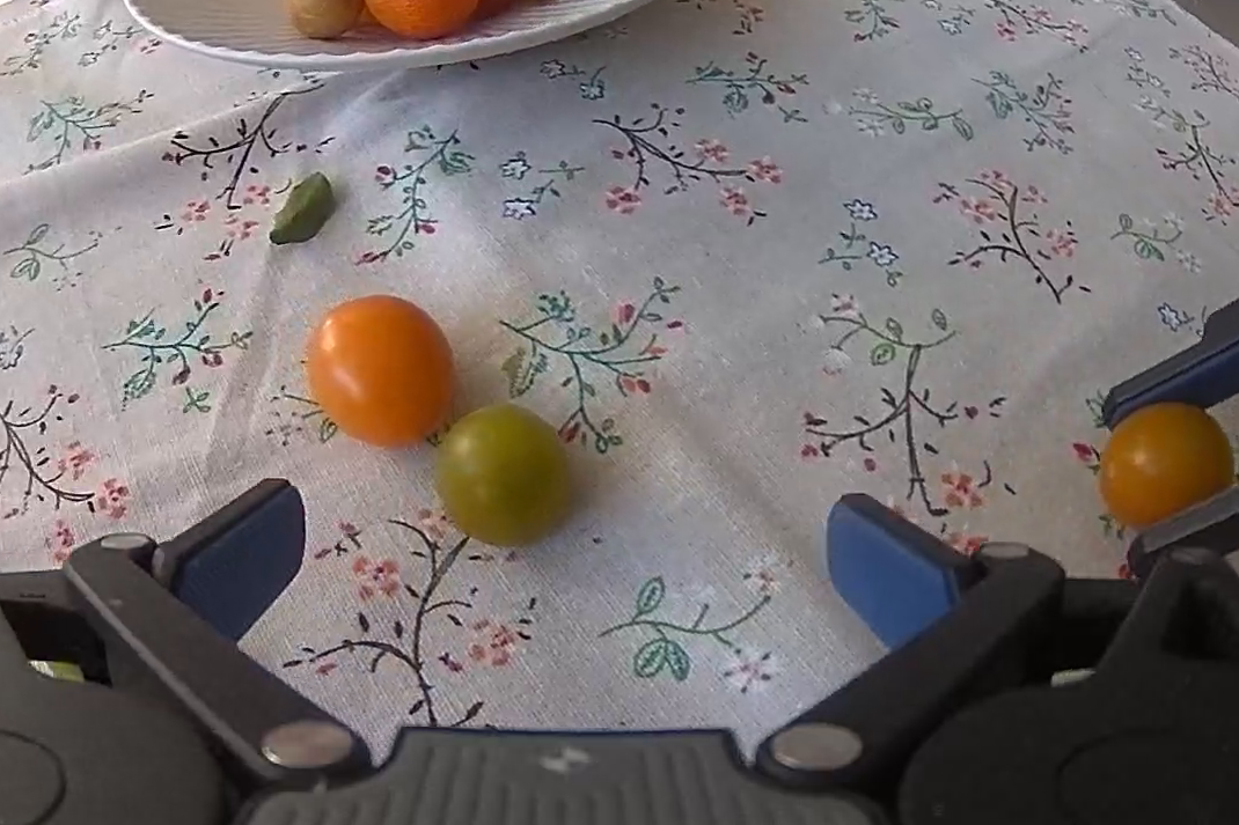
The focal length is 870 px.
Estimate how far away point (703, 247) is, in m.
0.230
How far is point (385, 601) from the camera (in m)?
0.169
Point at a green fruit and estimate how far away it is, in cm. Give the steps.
Pixel: (504, 478)
Edges: (502, 404), (502, 545)
Apparent size = 545 − 404 = 141 px
Real size ≈ 2.9 cm
Distance from the camera = focal length × real size ÷ apparent size = 870 × 2.9 ÷ 141 = 17.9 cm
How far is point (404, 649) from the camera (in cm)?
16.3
